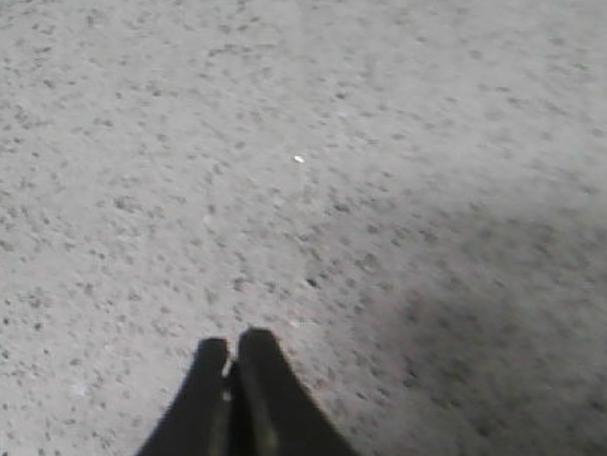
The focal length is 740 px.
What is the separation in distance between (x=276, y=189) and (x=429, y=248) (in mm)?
48

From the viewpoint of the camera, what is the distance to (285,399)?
92 mm

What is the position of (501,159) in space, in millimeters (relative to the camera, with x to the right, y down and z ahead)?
(58, -20, 226)

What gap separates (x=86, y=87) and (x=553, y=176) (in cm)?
14.9

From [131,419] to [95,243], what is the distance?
54 mm

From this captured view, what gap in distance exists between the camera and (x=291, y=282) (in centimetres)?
22.0

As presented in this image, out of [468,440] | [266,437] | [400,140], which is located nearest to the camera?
[266,437]

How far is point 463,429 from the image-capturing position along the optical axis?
0.682 feet

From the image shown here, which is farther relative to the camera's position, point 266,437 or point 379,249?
point 379,249

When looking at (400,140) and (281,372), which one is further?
(400,140)

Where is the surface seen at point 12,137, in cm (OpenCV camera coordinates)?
(-9.6, -3.0, 23.7)

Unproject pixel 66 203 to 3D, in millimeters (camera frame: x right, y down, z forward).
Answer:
(-75, -8, 230)

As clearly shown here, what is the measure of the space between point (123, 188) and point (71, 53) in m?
0.053

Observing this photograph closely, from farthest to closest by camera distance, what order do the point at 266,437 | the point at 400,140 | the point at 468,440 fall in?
1. the point at 400,140
2. the point at 468,440
3. the point at 266,437

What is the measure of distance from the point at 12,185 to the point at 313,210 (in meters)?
0.098

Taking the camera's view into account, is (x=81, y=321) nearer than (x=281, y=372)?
No

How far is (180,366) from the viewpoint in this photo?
21.5 cm

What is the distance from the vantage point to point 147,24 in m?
0.244

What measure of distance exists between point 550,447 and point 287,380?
133 millimetres

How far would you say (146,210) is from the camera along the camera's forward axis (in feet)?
0.746

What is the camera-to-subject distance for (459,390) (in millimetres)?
210

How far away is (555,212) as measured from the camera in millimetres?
221

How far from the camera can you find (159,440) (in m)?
0.083
